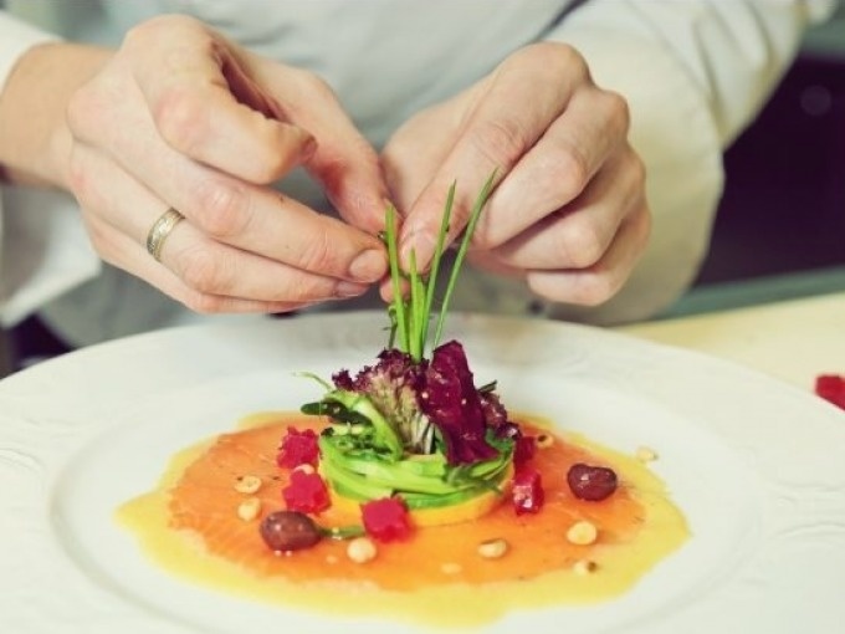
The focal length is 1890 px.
the olive at (290, 531) length:
2.0 centimeters
the green herb sprig at (424, 285) overall length:
7.3 centimeters
the silver ring at (162, 231) major axis length:
1.9 centimeters
the diced beetroot at (387, 519) measured width:
1.6 centimeters
straight-line distance the silver ring at (162, 231) to the diced beetroot at (387, 519):
13.7 centimeters
